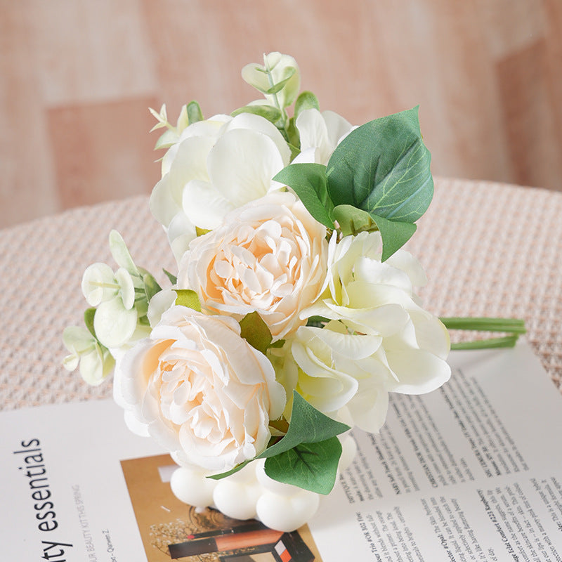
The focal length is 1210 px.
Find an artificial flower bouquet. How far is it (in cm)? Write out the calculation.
Pixel: (270, 298)
Opposite edges: (214, 506), (316, 98)
Span in pixels = sqrt((316 - 214)**2 + (506 - 98)**2) = 421 px
True span ~ 20.6 cm
Distance from the camera = focal length * true span / span in pixels = 1210 * 20.6 / 421 = 59.2 cm
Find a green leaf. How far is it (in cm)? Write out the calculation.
Pixel: (299, 434)
Opposite edges: (213, 479), (330, 417)
Span in pixels = sqrt((330 - 213)**2 + (479 - 417)**2) = 132 px
True span ~ 6.3 cm
Distance from the camera = focal length * true span / span in pixels = 1210 * 6.3 / 132 = 57.8 cm
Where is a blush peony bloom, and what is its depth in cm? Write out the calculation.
Pixel: (199, 390)
Opposite edges: (136, 345), (267, 440)
Span in pixels = sqrt((267 - 136)**2 + (440 - 345)**2) = 162 px
True span ~ 7.6 cm
Distance from the camera = focal length * true span / span in pixels = 1210 * 7.6 / 162 = 56.8 cm
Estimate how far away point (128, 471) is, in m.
0.703
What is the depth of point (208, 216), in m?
0.614
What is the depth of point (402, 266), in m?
0.599
